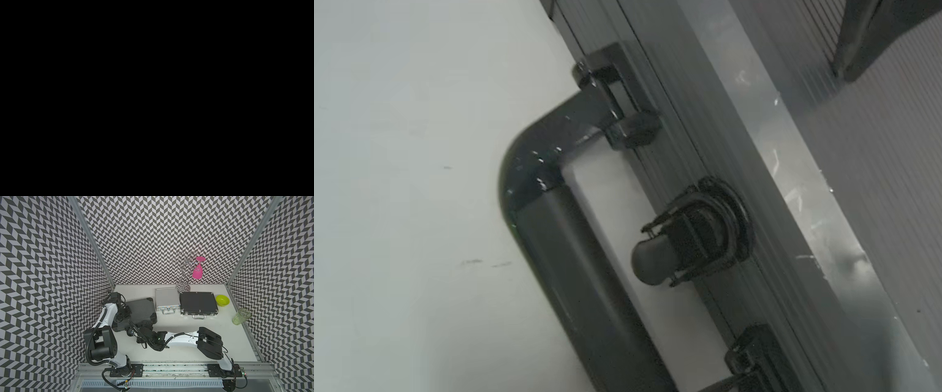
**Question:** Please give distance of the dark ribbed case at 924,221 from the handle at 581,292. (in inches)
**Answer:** 5.4 in

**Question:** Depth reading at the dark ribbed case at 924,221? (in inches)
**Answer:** 5.8 in

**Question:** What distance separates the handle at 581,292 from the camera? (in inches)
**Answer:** 6.2 in

